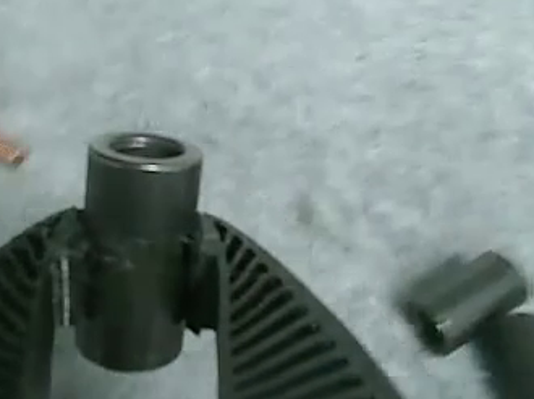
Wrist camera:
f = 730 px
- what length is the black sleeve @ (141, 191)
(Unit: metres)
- roughly 0.040 m
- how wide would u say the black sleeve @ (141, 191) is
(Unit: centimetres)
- roughly 1.7 cm
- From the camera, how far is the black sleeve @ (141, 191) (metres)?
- roughly 0.111 m
